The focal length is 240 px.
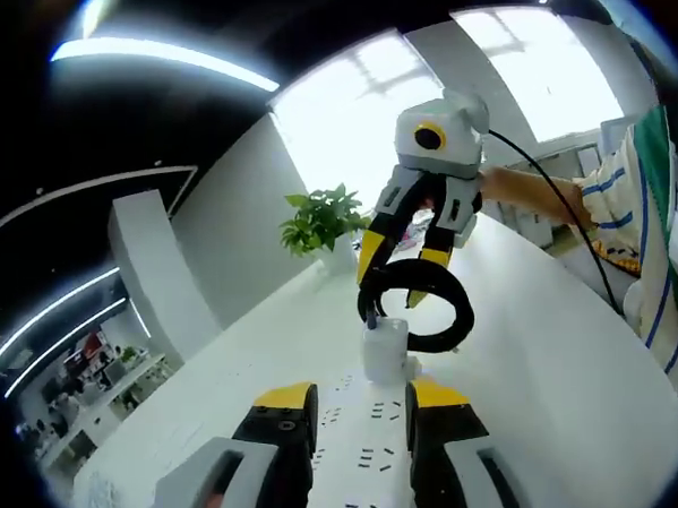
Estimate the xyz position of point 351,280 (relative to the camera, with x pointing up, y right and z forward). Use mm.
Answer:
(-80, 38, 732)

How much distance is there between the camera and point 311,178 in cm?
235.0

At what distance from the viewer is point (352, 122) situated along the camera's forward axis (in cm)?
207.1

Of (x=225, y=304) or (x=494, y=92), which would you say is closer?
(x=494, y=92)

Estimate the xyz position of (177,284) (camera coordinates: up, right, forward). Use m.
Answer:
(-0.294, -1.807, 2.209)

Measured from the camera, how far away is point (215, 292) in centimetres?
311.4

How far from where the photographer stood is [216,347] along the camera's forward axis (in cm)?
75.5

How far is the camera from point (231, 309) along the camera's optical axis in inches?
121.90

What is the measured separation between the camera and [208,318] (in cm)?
240.2

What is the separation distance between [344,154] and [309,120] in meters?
0.543

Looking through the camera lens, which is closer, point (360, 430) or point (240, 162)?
point (360, 430)

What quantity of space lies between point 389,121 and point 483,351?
7.379 feet

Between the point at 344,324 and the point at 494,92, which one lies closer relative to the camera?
the point at 344,324

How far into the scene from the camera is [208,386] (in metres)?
0.431

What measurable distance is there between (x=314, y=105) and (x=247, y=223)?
149.0 cm

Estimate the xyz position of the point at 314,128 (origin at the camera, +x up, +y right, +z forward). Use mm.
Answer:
(1277, -269, 2192)

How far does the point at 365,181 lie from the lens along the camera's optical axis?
220.9 cm

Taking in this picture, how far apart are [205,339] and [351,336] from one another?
255.2cm

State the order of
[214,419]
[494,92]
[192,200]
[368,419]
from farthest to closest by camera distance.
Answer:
[192,200]
[494,92]
[214,419]
[368,419]

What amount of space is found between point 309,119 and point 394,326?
97.92 inches

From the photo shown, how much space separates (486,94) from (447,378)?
8.073 ft

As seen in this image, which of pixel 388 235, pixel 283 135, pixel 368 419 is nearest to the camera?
pixel 368 419

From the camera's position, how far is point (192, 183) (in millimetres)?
2764
